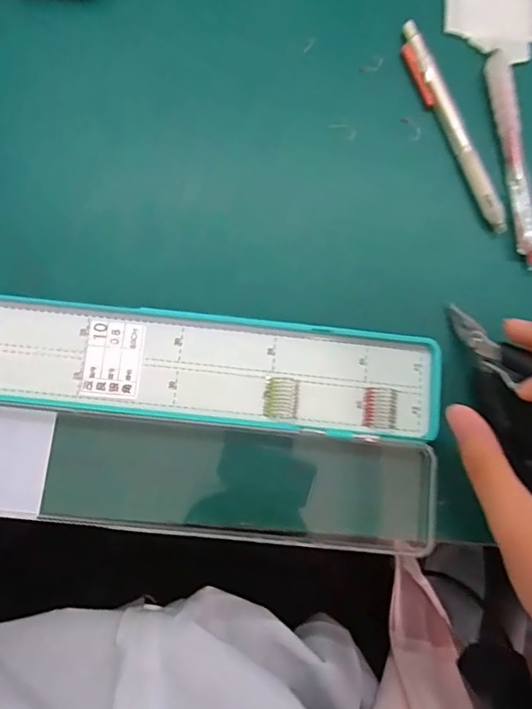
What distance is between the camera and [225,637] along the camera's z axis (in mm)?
318

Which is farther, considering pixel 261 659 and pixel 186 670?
pixel 261 659

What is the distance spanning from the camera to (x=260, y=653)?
31.4cm

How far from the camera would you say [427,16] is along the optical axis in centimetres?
34.1

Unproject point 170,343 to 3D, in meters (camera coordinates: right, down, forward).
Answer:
(-0.051, -0.006, 0.287)

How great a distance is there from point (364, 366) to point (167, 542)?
0.668 ft

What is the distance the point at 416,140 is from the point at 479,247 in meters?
0.07

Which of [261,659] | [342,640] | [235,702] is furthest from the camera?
[342,640]

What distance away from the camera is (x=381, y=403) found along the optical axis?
285mm

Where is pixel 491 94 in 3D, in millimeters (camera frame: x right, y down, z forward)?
(137, -158, 328)

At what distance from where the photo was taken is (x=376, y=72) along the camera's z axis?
13.13 inches

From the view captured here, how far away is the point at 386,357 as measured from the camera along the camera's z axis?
0.960 ft

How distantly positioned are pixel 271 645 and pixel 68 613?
0.12 meters

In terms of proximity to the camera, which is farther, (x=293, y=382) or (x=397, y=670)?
(x=397, y=670)

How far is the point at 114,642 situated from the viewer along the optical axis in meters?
0.29

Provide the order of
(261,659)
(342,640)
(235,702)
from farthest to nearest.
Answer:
(342,640)
(261,659)
(235,702)

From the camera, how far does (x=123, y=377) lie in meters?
0.28

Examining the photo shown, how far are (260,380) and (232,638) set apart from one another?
0.517 ft

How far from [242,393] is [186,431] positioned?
3.5 centimetres

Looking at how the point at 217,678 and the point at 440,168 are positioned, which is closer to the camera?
the point at 217,678

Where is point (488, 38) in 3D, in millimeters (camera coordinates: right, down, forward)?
(139, -197, 337)

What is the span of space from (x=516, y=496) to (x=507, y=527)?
0.050 feet

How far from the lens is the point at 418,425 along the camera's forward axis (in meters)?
0.29
